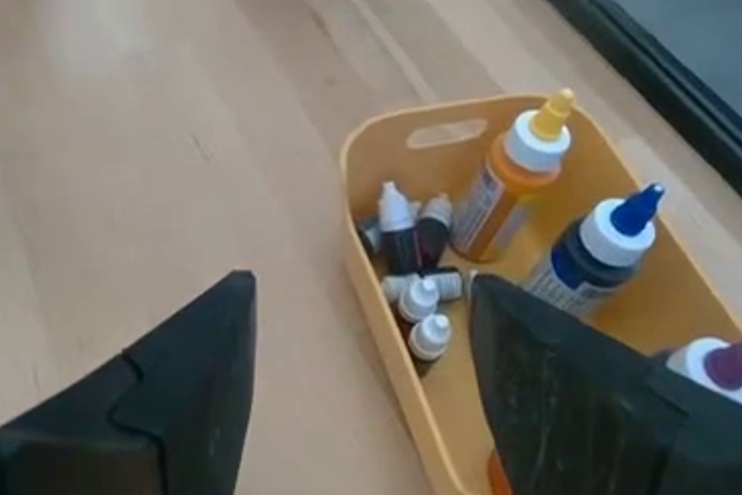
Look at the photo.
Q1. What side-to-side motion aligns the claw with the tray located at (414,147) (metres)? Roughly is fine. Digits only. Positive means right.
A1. 0.05

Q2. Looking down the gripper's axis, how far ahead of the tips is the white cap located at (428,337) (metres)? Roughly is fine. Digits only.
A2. 0.16

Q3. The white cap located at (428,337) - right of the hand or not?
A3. yes

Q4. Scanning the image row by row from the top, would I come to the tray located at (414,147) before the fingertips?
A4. yes

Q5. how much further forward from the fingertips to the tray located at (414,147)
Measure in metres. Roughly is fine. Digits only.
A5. 0.24

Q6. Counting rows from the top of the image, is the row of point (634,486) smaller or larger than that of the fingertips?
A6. larger

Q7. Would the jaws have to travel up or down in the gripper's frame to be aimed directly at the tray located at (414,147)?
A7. down

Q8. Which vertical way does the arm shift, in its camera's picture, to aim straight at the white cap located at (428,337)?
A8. down

